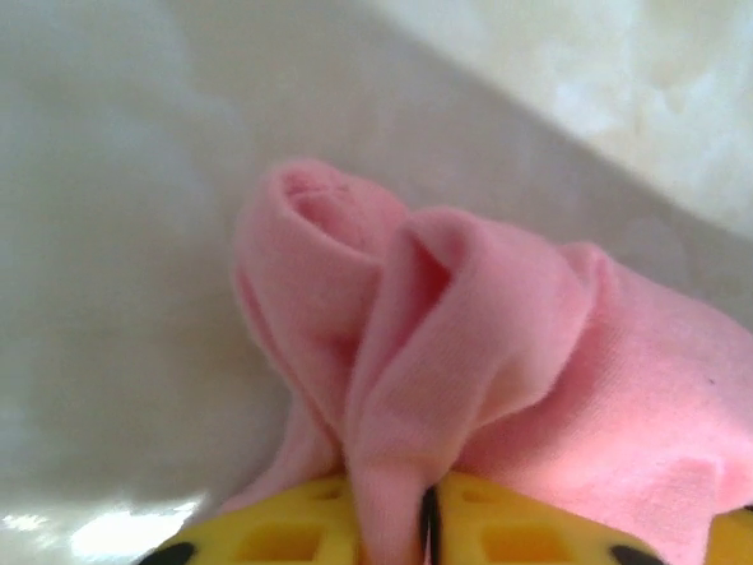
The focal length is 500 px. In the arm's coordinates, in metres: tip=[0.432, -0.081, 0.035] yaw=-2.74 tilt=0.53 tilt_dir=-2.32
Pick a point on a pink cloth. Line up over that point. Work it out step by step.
Pink cloth: pixel (442, 341)
Where the gripper would land: (364, 449)
Offset right in the image ≈ -0.003 m
Offset up in the image ≈ 0.035 m
Image right, in the arm's axes = (cos(yaw), sin(yaw)) = (cos(-2.74), sin(-2.74)) = (-0.920, -0.391)
Image up, in the arm's axes = (-sin(yaw), cos(yaw)) = (0.391, -0.920)
Move = offset right × image right + offset up × image up = -0.003 × (-0.920, -0.391) + 0.035 × (0.391, -0.920) = (0.016, -0.031) m
Goal = tip + move = (0.432, -0.081) + (0.016, -0.031) = (0.448, -0.112) m
Distance to move = √(0.016² + (-0.031)²) = 0.035 m
Lined up already (within 0.02 m)? 0.035 ≥ 0.02, so no
